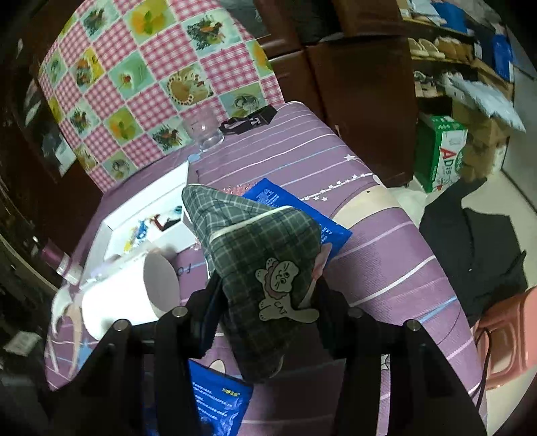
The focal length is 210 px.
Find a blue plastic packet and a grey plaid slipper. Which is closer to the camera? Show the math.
Blue plastic packet: pixel (265, 193), depth ≈ 24.1 cm
Grey plaid slipper: pixel (263, 250), depth ≈ 9.7 cm
Comparison: 9.7 < 24.1
Closer to the camera: grey plaid slipper
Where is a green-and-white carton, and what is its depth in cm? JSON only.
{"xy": [437, 167], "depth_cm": 66.4}
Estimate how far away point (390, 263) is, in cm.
15.2
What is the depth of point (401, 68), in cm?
43.4
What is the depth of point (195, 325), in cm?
7.0
